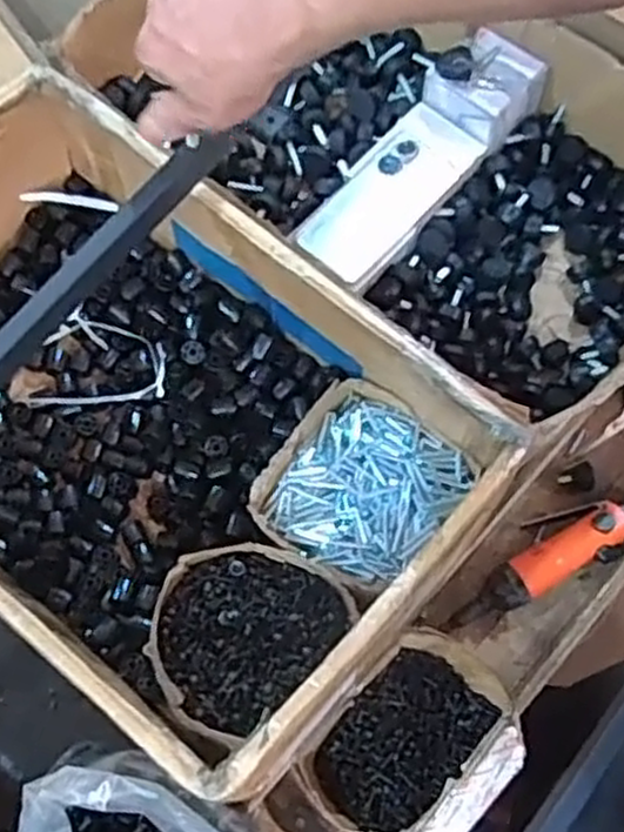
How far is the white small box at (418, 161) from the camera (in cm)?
80.6
